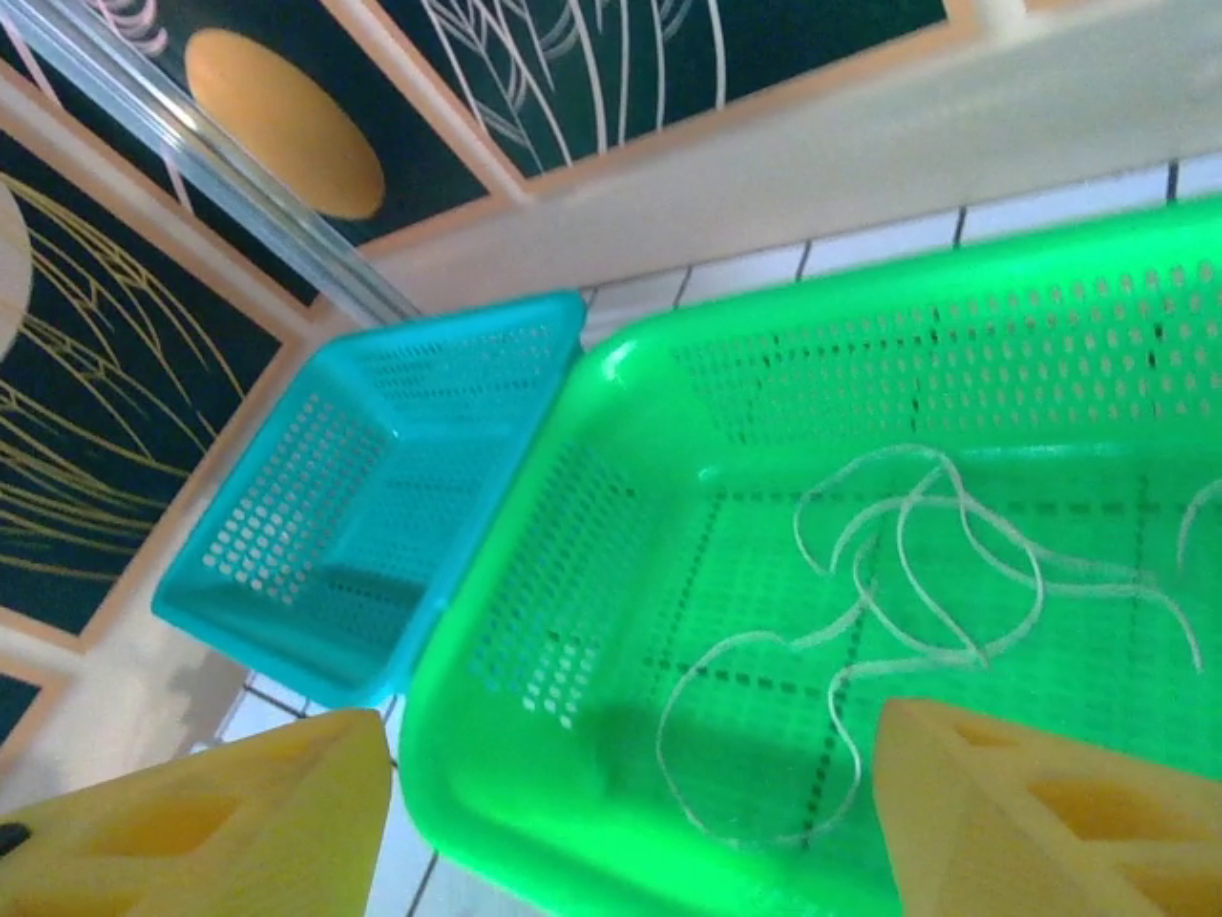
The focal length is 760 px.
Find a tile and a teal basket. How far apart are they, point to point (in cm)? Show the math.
Tile: pixel (1135, 190), depth ≈ 37.4 cm
Teal basket: pixel (319, 568), depth ≈ 64.0 cm
Difference across the image ≈ 55.8 cm
Depth difference = 64.0 - 37.4 = 26.6 cm
Straight-line distance = √(difference across the image² + depth difference²) = √(55.8² + 26.6²) = 61.8 cm
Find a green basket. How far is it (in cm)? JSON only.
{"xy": [1054, 358], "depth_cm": 29.4}
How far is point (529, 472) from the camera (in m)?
0.381
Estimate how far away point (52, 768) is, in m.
0.596
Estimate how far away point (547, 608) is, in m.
0.377
